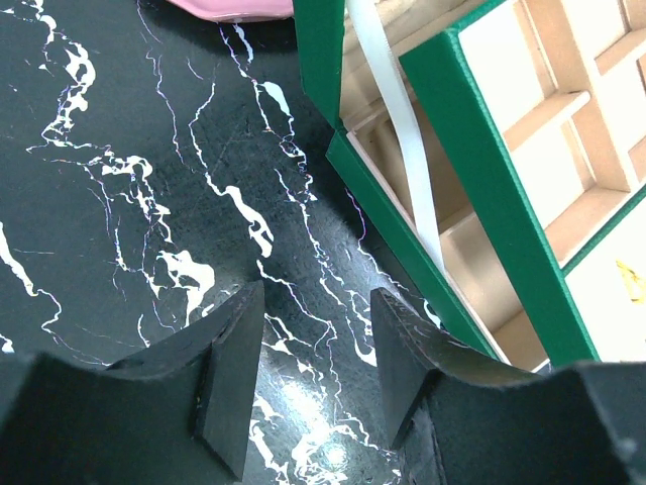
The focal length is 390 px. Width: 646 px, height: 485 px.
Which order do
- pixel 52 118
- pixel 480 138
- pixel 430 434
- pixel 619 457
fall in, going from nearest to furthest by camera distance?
pixel 619 457
pixel 430 434
pixel 480 138
pixel 52 118

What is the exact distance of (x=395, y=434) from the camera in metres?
0.101

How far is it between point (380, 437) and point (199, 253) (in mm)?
175

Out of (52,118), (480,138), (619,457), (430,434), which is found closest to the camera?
(619,457)

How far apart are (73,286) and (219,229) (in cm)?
10.0

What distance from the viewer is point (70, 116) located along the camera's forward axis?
24.9cm

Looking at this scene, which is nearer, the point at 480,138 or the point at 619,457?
the point at 619,457

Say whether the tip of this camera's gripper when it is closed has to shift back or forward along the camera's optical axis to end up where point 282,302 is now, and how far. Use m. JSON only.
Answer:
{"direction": "forward", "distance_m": 0.113}

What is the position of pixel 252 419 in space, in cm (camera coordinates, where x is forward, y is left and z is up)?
(26.1, 4.8, -11.6)

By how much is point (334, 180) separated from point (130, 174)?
0.435 ft

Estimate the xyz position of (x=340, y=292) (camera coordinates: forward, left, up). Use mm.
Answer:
(266, -11, -31)

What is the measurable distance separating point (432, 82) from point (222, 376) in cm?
10.3

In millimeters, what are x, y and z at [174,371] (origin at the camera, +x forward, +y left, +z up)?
(66, 25, -21)

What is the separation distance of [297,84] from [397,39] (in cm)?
8.3

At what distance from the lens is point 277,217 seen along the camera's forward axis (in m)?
0.262

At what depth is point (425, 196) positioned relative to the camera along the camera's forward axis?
174 millimetres

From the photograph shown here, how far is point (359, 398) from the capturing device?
268mm

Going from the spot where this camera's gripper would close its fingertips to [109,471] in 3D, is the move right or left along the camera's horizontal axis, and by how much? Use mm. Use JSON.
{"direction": "left", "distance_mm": 26}

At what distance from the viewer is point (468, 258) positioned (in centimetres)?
26.5

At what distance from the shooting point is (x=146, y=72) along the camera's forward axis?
0.253m

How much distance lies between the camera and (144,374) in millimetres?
65

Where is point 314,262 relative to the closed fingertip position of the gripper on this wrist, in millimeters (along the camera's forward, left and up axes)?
(115, 5, 9)

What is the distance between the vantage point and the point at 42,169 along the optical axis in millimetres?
248

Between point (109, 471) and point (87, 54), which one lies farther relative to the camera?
point (87, 54)

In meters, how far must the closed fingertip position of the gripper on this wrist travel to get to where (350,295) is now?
0.120

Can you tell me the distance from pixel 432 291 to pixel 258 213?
122 millimetres
